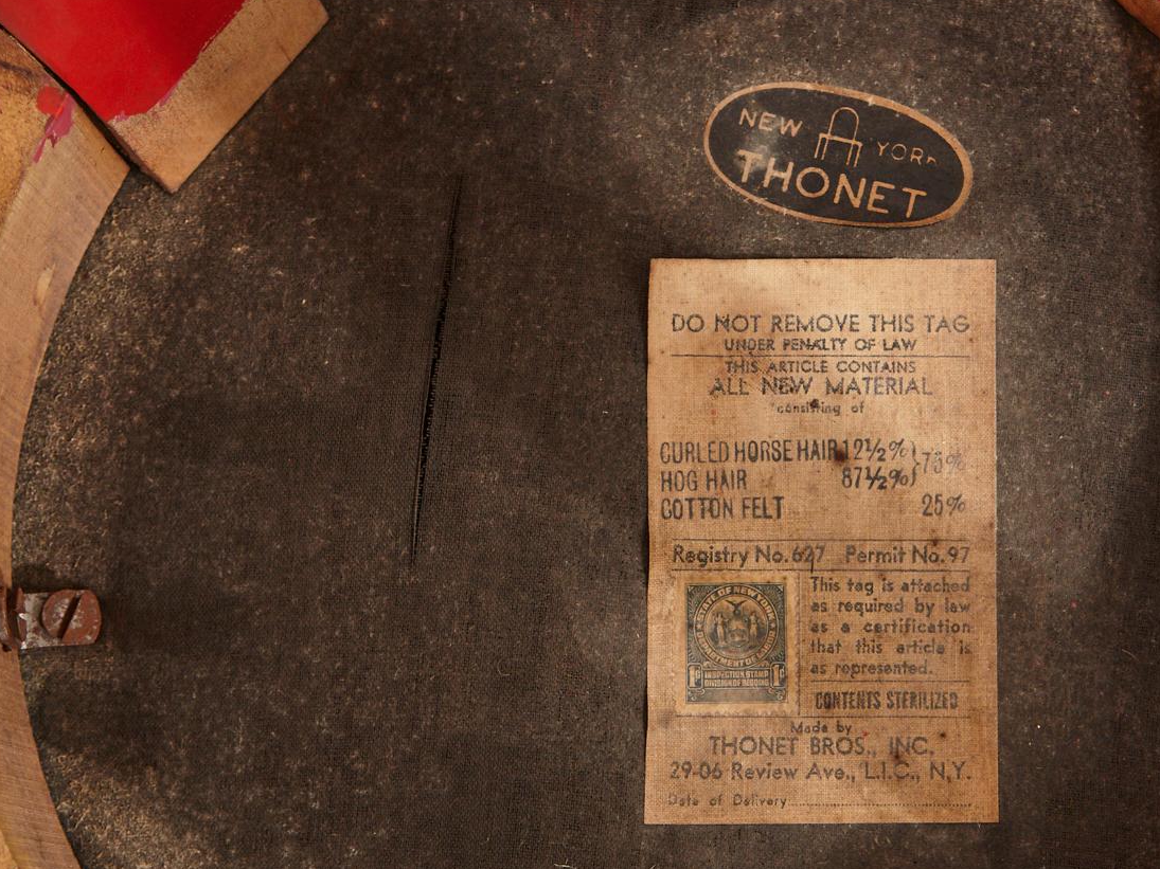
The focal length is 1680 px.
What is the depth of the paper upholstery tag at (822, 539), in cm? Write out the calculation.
Opposite edges: (822, 259), (818, 822)
Actual size ≈ 10.3 cm
Apparent size = √((822 - 818)² + (822 - 259)²) = 563 px
Depth = focal length · actual size / apparent size = 1680 · 10.3 / 563 = 30.7 cm
